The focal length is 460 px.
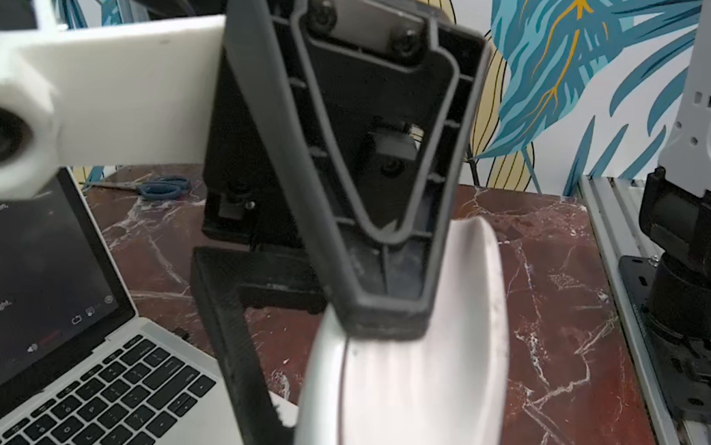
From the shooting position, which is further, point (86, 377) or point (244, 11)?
point (86, 377)

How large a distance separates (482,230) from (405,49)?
1.91 inches

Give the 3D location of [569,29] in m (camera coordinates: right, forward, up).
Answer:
(0.296, 0.609, 0.248)

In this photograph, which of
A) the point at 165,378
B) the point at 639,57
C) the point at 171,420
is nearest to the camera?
the point at 171,420

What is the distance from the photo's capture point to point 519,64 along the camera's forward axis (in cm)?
64.7

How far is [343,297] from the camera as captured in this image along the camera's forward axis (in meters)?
0.075

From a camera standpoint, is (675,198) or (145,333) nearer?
(675,198)

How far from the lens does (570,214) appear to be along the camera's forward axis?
0.610 meters

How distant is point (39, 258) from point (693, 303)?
54.7cm

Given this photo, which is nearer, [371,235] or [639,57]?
[371,235]

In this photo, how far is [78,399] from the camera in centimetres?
37.7

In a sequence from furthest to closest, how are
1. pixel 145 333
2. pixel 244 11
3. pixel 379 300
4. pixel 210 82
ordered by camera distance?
pixel 145 333
pixel 210 82
pixel 244 11
pixel 379 300

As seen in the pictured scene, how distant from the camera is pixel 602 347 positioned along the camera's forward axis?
0.419 meters

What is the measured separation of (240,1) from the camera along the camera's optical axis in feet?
0.340

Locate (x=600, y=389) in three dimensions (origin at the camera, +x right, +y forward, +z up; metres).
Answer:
(0.206, 0.382, -0.130)

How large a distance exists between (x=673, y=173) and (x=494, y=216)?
0.259 m

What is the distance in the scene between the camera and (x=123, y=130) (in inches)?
5.20

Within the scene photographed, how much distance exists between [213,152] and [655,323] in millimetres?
437

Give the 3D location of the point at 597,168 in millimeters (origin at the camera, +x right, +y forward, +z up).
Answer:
(374, 690, 79)

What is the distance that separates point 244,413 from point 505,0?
635 mm

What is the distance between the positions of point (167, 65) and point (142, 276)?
0.444 meters

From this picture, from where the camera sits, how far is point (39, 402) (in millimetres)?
374

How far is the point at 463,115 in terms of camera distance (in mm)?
107
